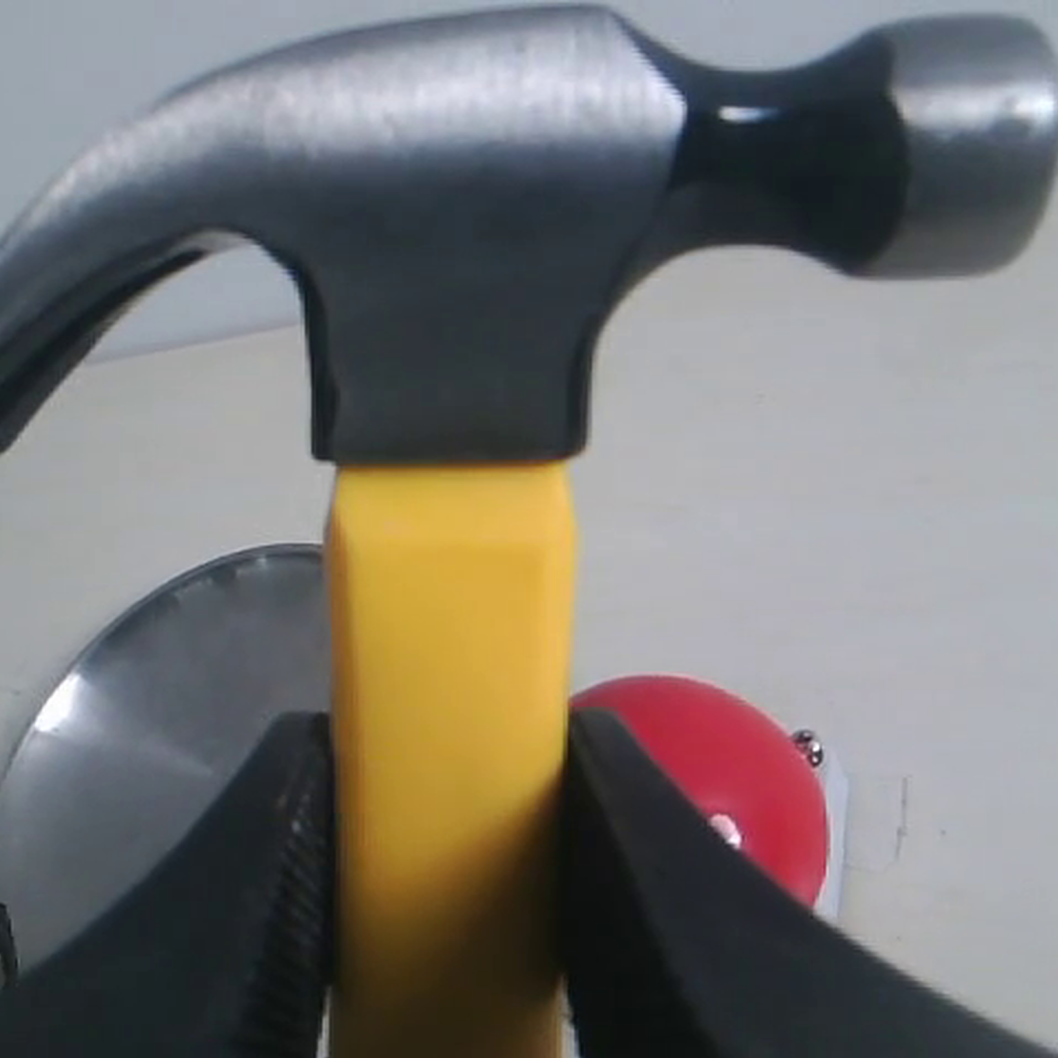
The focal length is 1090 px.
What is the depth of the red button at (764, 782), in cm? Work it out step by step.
True size ≈ 7.6 cm
Opposite edges: (643, 673), (845, 855)
Size in the image = √((845 - 643)² + (855 - 673)²) = 272 px
Distance from the camera = focal length × true size / size in the image = 1090 × 7.6 / 272 = 30.5 cm
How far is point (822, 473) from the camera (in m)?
0.412
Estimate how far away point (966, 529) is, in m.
0.372
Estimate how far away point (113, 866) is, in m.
0.427
